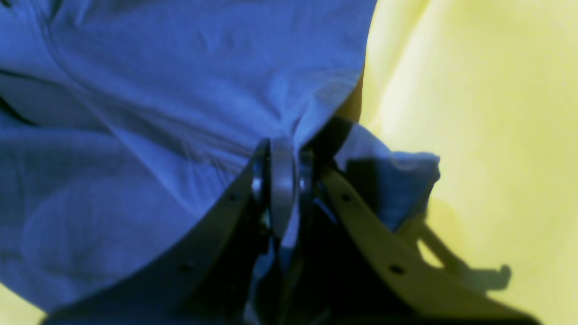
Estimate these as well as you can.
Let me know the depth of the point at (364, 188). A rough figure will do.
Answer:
roughly 13 cm
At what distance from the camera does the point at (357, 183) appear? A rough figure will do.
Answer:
roughly 13 cm
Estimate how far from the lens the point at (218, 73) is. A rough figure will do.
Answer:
roughly 15 cm
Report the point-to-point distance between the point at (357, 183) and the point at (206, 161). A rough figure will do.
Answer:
roughly 8 cm
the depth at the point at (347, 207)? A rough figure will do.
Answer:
roughly 8 cm
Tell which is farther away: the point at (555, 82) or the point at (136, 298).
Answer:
the point at (555, 82)
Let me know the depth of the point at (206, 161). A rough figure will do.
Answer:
roughly 15 cm
